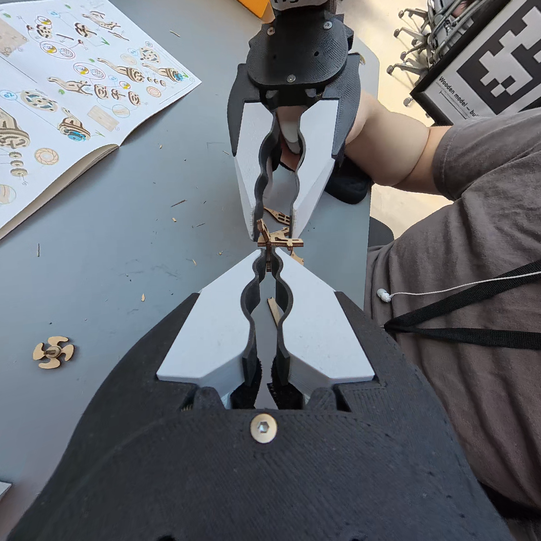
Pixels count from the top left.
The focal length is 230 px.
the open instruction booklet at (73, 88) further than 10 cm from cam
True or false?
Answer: True
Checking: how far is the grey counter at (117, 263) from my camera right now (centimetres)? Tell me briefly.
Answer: The grey counter at (117, 263) lies at roughly 19.9 cm from the camera.
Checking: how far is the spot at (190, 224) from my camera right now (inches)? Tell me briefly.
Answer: The distance between the lens and the spot at (190, 224) is 9.3 in.
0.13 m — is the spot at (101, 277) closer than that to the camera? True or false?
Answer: False
